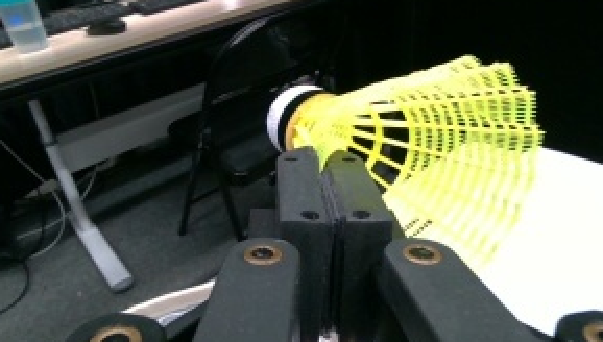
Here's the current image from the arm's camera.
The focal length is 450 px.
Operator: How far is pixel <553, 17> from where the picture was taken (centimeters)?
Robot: 114.0 centimeters from the camera.
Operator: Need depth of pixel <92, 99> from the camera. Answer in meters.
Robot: 1.624 meters, roughly.
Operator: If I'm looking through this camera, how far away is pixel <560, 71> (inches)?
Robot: Close to 46.6 inches.
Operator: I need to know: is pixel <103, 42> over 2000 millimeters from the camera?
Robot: no
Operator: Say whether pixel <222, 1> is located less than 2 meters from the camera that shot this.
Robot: yes
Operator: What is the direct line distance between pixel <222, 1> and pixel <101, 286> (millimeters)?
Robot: It comes to 963 millimeters.
